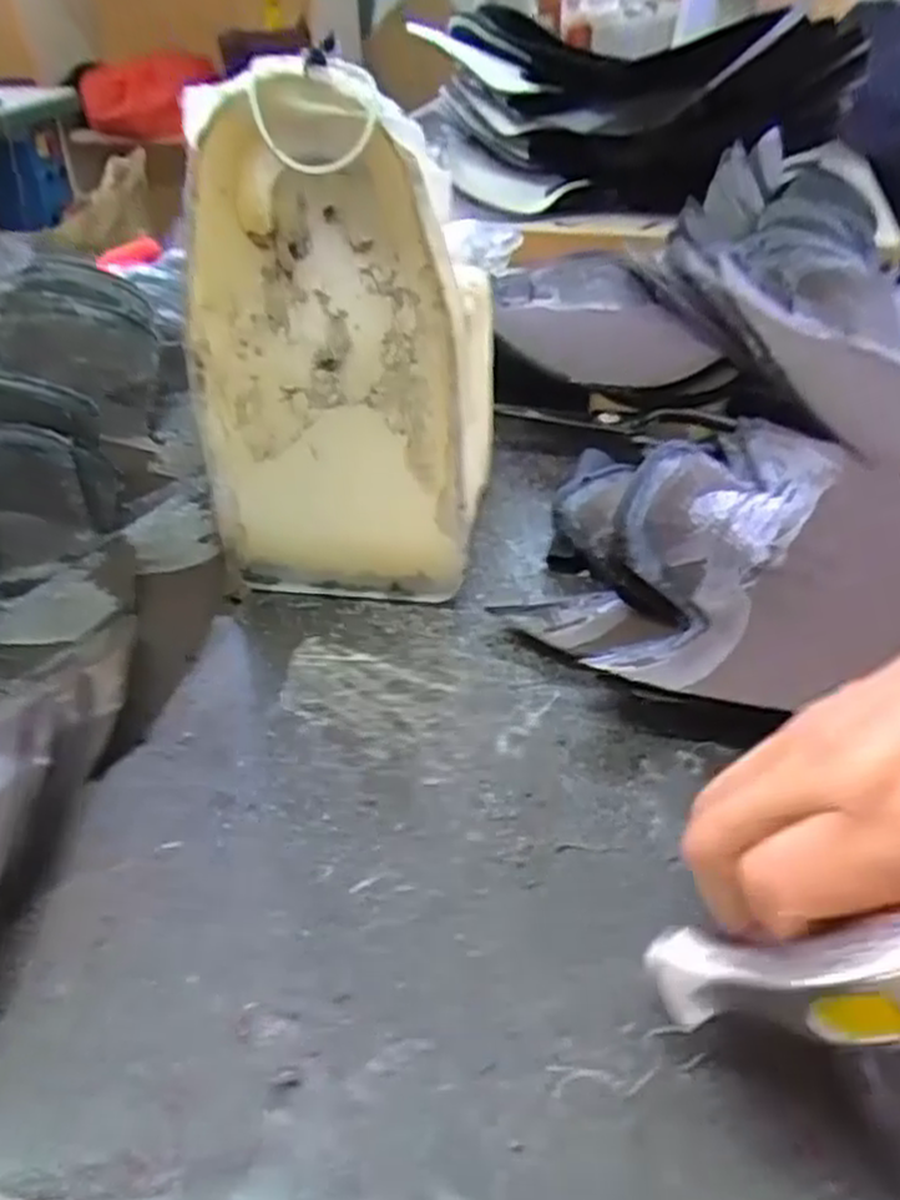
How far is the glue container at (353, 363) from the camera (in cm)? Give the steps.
Edge pixels: (333, 58), (343, 596)
True span: about 23.7 cm
Apparent span = sqrt((343 - 333)^2 + (596 - 58)^2) = 538 px
Focal length: about 890 px
Depth = focal length * true span / apparent span = 890 * 23.7 / 538 = 39.2 cm
